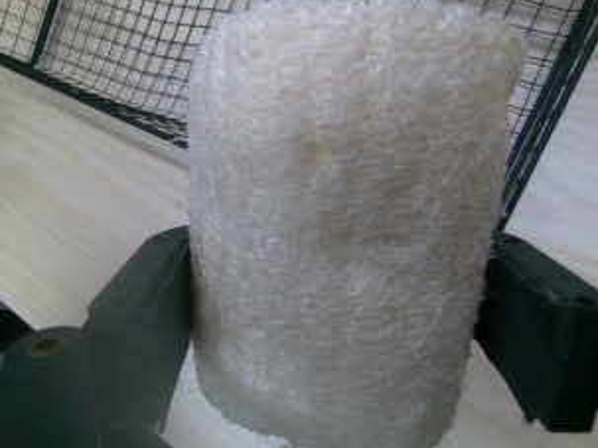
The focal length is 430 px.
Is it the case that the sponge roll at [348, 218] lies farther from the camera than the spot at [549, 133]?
No.
